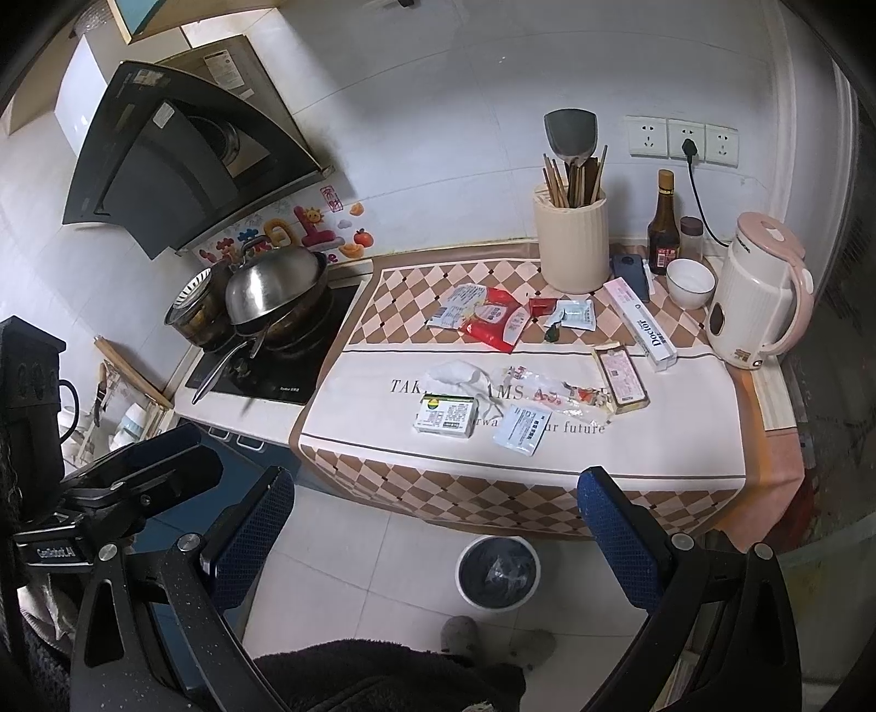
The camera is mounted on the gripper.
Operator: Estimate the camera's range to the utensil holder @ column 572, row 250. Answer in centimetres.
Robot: The depth is 60.0 cm.
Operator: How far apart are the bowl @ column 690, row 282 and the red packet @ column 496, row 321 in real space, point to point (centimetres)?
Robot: About 43.6 cm.
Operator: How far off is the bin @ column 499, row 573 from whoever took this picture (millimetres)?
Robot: 1017 mm from the camera.
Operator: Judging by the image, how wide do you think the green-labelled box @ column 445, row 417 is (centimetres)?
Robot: That'd be about 7.5 cm.
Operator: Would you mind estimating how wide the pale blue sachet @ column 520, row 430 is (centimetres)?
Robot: My estimate is 7.2 cm.
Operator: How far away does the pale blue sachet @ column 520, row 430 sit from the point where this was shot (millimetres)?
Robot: Its depth is about 539 mm.
